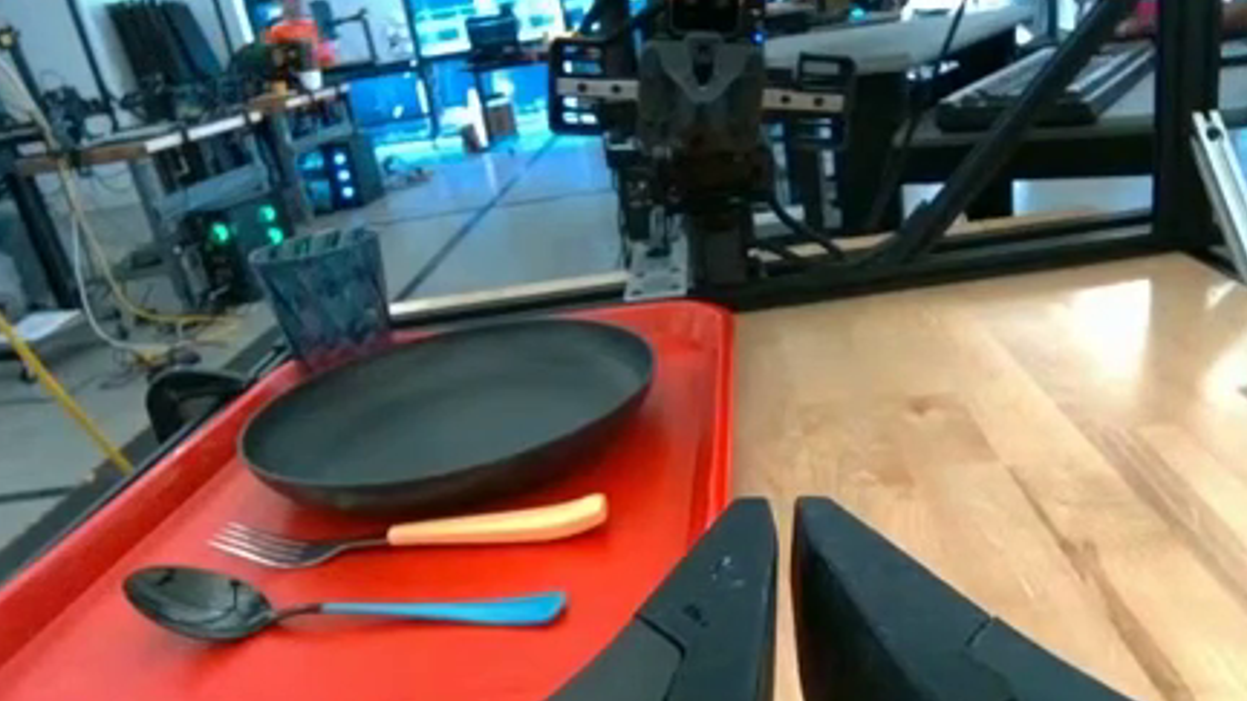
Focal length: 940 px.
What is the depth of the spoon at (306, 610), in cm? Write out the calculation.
True size ≈ 18.1 cm
Edges: (127, 598), (527, 625)
Apparent size = √((527 - 127)² + (625 - 598)²) = 401 px
Distance = focal length × true size / apparent size = 940 × 18.1 / 401 = 42.4 cm
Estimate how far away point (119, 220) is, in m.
4.076
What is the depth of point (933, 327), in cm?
66.5
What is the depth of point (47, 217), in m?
3.815
